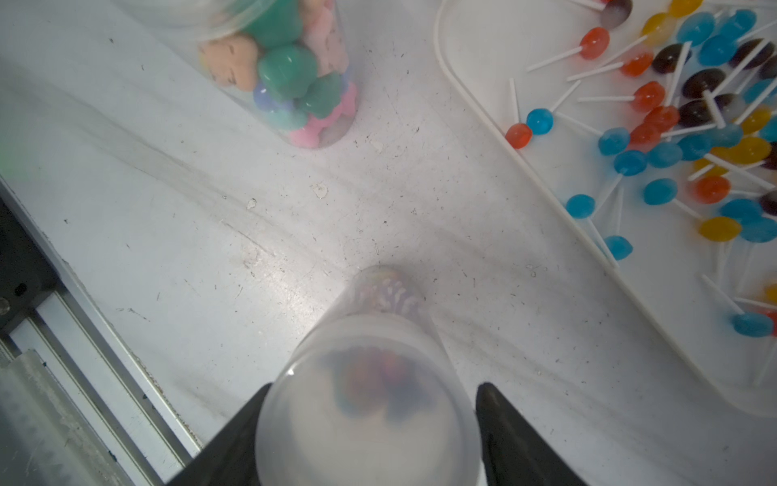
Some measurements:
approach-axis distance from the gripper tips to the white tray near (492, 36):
14 centimeters.
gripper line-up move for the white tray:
Right: 7 centimeters / up: 12 centimeters.
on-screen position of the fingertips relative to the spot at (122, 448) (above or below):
Above.
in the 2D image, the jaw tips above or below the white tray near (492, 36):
Below.
